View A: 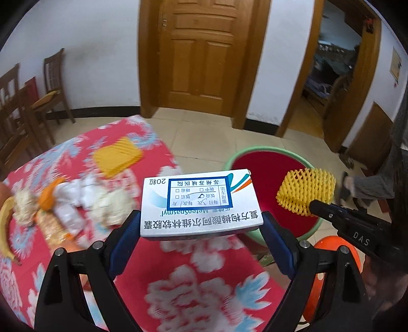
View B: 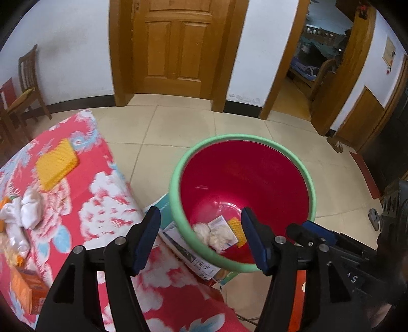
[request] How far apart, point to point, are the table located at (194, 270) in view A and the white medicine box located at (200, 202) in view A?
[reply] 10.9 cm
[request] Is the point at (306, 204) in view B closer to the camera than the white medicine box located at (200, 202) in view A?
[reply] No
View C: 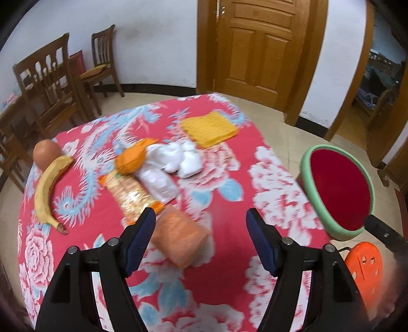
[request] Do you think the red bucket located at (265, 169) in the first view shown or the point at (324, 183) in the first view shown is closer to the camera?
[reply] The point at (324, 183) in the first view shown
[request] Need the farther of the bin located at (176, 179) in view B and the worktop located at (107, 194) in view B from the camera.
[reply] The bin
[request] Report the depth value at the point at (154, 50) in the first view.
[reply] 103.3 cm
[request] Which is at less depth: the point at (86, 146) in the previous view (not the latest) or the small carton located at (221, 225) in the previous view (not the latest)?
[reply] The point at (86, 146) in the previous view (not the latest)
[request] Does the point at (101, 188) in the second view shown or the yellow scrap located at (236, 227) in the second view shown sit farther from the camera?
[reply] The yellow scrap located at (236, 227) in the second view shown
